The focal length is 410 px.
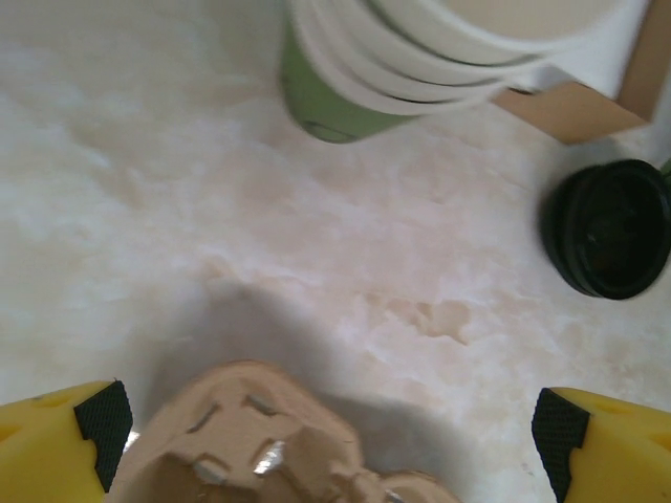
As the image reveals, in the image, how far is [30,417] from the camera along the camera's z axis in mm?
73

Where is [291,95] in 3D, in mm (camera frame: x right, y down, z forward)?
(-19, -82, 213)

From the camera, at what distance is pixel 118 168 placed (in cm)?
21.4

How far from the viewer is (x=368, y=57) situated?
11.6 cm

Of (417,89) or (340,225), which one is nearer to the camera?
(417,89)

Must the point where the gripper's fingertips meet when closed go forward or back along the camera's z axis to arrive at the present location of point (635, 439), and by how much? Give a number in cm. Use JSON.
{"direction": "back", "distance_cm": 2.7}

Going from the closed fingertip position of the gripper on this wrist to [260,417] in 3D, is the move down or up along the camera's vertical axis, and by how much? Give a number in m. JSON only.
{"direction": "down", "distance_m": 0.058}

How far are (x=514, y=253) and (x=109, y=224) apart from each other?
0.25 metres

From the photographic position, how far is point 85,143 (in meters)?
0.21

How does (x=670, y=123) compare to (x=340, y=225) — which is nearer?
(x=340, y=225)

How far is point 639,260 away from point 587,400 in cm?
25.4

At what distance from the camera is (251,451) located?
0.762 ft

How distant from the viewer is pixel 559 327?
29.3 centimetres

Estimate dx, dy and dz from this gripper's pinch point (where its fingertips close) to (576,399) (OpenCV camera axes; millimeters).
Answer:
(49, -5, -11)

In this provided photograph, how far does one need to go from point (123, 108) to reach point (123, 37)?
37mm

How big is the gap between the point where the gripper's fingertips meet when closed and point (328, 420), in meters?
0.11

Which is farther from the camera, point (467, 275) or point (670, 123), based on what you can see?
point (670, 123)

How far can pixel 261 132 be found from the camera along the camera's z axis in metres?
0.23

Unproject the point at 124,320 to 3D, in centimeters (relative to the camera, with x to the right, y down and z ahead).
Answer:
(-10.7, 3.4, 21.6)

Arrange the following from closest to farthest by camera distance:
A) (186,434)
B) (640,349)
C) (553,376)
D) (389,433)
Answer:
(186,434)
(389,433)
(553,376)
(640,349)

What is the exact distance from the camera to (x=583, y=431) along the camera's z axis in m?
0.08

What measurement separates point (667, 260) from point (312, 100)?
0.26 m

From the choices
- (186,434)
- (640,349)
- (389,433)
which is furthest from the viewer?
(640,349)

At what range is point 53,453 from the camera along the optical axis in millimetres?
71

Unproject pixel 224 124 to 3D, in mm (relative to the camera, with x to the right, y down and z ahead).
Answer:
(-57, -72, 227)

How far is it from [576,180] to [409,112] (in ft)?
0.57

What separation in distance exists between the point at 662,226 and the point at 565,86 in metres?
0.13
